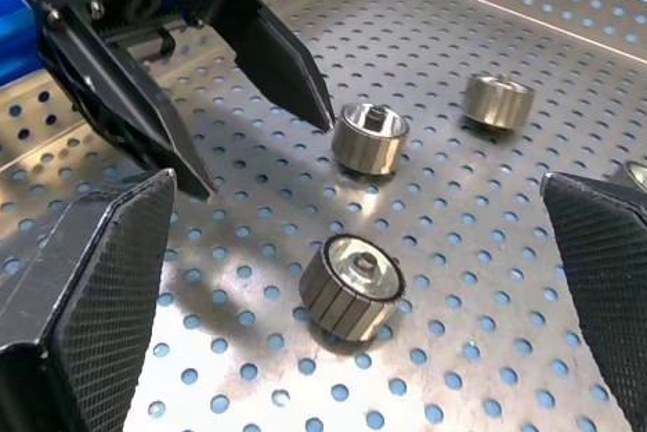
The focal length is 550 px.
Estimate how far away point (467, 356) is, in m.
0.203
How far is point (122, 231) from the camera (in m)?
0.077
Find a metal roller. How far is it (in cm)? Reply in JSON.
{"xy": [351, 287], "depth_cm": 18.9}
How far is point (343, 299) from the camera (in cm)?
18.9
